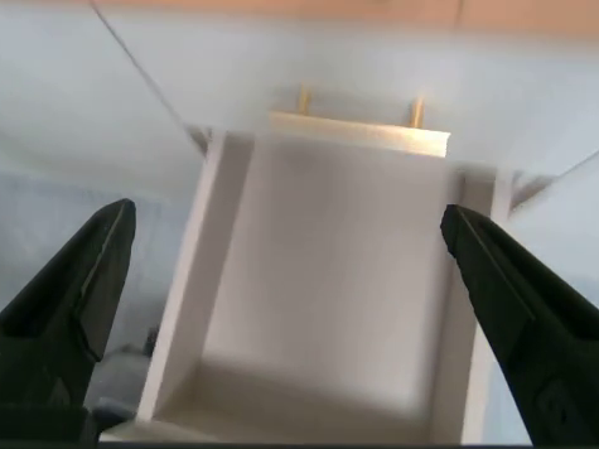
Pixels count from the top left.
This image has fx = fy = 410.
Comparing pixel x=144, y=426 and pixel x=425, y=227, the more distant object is pixel x=425, y=227.
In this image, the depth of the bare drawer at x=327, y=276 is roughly 25 inches.
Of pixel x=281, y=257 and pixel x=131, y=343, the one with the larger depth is pixel x=131, y=343.
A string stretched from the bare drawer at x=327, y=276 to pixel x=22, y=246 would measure 36 inches.
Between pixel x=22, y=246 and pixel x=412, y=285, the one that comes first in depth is pixel x=412, y=285.
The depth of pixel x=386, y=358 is 23 inches.
